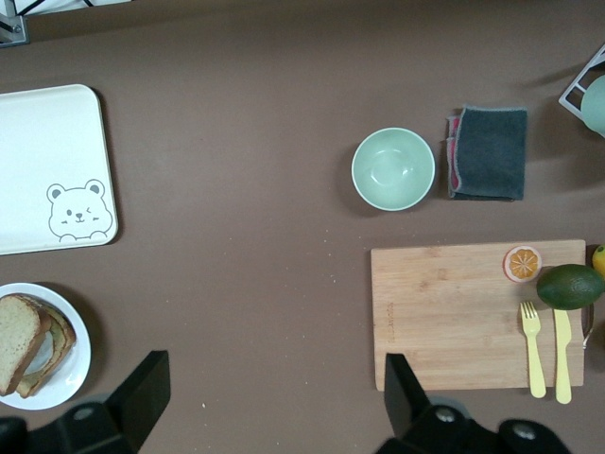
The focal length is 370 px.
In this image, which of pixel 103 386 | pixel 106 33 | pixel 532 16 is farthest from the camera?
pixel 103 386

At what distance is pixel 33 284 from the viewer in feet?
2.02

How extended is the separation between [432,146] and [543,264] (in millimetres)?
253

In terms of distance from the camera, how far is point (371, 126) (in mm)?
583

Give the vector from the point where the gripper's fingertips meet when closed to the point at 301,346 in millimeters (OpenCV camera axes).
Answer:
(4, 141, 459)

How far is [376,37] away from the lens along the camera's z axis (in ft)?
1.87

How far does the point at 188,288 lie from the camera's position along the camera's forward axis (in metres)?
0.63

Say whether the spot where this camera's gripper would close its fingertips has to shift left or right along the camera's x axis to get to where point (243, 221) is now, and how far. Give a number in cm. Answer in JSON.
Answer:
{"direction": "left", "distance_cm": 9.2}

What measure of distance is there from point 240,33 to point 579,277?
627 mm

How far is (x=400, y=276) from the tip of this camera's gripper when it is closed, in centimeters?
45.2

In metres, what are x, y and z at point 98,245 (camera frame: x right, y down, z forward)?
(-0.359, 0.029, 0.634)

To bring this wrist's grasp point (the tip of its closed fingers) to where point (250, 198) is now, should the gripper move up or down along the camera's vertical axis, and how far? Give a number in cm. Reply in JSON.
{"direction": "up", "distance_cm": 11.0}

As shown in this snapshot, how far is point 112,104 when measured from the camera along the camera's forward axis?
60.9cm

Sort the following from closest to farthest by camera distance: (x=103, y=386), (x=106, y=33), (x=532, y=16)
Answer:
(x=532, y=16) → (x=106, y=33) → (x=103, y=386)

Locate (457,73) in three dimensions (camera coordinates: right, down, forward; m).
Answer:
(0.238, -0.242, 0.567)

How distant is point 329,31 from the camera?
22.62 inches

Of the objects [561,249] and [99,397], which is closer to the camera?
[561,249]

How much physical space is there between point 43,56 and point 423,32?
62.6 cm

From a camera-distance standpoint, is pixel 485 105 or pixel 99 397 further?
pixel 99 397

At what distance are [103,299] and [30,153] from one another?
28.0 centimetres

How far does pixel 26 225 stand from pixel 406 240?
0.66 m

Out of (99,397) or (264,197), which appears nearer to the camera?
(264,197)

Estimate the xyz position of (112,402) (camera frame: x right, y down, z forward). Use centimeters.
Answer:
(-6.0, 5.5, 11.4)

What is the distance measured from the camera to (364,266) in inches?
23.76

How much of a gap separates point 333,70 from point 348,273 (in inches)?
12.93

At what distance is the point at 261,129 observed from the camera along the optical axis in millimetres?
596

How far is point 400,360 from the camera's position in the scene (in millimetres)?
139
